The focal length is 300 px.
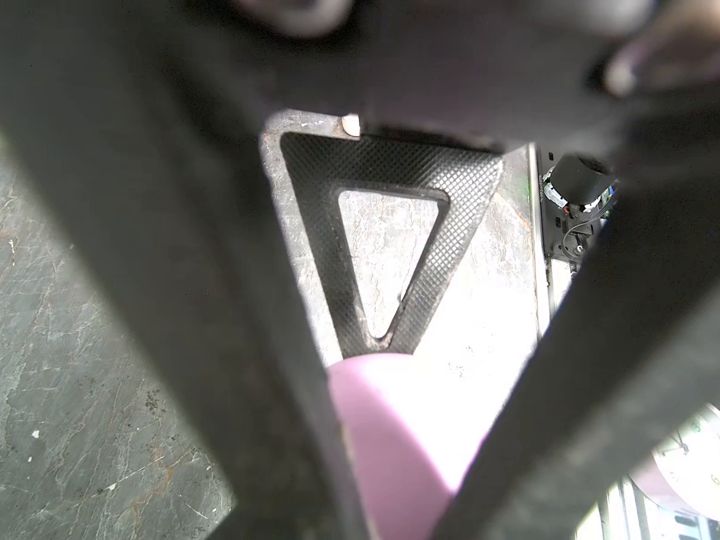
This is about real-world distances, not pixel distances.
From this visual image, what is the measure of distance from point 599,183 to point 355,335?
37.1 centimetres

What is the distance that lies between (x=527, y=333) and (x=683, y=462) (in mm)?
141

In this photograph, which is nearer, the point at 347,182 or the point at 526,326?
the point at 347,182

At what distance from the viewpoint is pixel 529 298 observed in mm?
317

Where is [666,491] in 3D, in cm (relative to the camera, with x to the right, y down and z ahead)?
(23.6, 15.9, 21.9)

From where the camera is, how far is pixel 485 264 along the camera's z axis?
1.099 feet

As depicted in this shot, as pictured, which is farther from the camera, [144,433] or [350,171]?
[144,433]

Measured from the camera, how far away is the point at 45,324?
1.020 ft

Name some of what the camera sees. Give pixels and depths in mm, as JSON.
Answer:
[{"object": "floor", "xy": [483, 327], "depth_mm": 303}]

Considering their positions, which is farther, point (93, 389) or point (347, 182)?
point (93, 389)

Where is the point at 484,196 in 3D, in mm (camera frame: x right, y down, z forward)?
(40, -22, 92)

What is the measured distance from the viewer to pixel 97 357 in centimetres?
29.8

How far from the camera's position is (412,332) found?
0.10 m

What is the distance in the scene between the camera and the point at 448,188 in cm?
9.2

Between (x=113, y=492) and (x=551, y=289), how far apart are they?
1.401 feet

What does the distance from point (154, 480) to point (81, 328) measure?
0.15 m

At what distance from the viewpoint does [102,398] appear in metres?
0.28

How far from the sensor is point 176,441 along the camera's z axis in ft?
0.88
